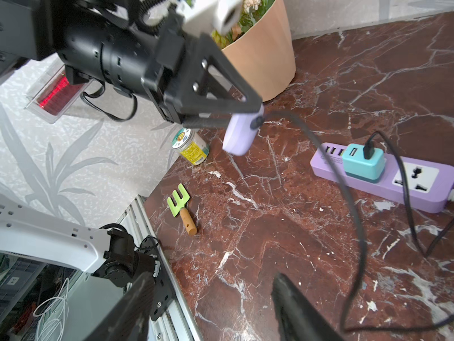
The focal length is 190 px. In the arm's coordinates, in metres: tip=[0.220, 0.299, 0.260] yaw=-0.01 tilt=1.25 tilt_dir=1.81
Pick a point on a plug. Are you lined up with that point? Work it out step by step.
Plug: at (362, 168)
Going straight down, the gripper lands at: (328, 322)
Offset right in the image ~ 0.107 m
Offset up in the image ~ 0.145 m
Image right, in the arm's axes = (cos(yaw), sin(yaw)) = (cos(-0.01), sin(-0.01)) = (1.000, -0.010)
Image up, in the arm's axes = (-sin(yaw), cos(yaw)) = (0.010, 1.000)
Move = offset right * image right + offset up * image up = 0.107 * (1.000, -0.010) + 0.145 * (0.010, 1.000) = (0.108, 0.144) m
Goal = tip + move = (0.220, 0.299) + (0.108, 0.144) = (0.328, 0.443) m
Distance to move = sqrt(0.108**2 + 0.144**2) = 0.180 m
Lined up (within 0.02 m)? 0.180 >= 0.02, so no
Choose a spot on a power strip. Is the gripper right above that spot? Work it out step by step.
Power strip: at (432, 176)
Going straight down, the gripper lands at: (328, 322)
Offset right in the image ~ 0.168 m
Offset up in the image ~ 0.126 m
Image right, in the arm's axes = (cos(yaw), sin(yaw)) = (cos(-0.01), sin(-0.01)) = (1.000, -0.010)
Image up, in the arm's axes = (-sin(yaw), cos(yaw)) = (0.010, 1.000)
Move = offset right * image right + offset up * image up = 0.168 * (1.000, -0.010) + 0.126 * (0.010, 1.000) = (0.169, 0.124) m
Goal = tip + move = (0.220, 0.299) + (0.169, 0.124) = (0.389, 0.423) m
Distance to move = sqrt(0.169**2 + 0.124**2) = 0.210 m
Lined up (within 0.02 m)? 0.210 >= 0.02, so no
